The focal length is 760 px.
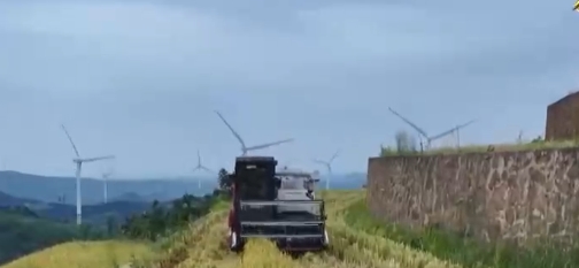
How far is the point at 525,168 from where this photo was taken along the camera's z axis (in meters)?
13.7

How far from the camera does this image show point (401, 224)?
21.1 metres

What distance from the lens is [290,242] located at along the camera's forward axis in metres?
16.1

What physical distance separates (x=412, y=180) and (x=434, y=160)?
1748 millimetres

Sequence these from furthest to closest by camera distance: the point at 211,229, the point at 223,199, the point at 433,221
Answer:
the point at 223,199, the point at 211,229, the point at 433,221

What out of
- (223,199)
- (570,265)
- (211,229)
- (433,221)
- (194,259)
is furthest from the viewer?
(223,199)

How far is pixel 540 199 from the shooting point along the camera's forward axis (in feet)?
41.8

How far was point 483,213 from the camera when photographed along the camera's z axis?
15210mm

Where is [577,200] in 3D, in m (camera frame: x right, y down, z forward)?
(4.24, 0.99, 11.39)

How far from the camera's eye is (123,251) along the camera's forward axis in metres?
20.8

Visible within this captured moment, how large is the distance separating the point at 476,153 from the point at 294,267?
6152 mm

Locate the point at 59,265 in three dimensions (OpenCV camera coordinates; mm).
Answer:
(-5411, 3076, 17383)

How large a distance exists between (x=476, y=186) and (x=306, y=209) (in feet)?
11.8

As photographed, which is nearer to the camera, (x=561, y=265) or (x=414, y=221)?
(x=561, y=265)

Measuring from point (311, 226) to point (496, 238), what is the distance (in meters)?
3.83

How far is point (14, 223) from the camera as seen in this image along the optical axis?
35.5 metres

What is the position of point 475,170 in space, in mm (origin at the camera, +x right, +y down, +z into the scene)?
(3910, 785, 16194)

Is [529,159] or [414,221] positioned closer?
[529,159]

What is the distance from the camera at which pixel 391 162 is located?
24200 millimetres

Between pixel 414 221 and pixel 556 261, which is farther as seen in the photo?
pixel 414 221

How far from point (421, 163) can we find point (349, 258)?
22.9ft

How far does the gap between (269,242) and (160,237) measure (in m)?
9.67

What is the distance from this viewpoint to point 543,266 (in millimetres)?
10807
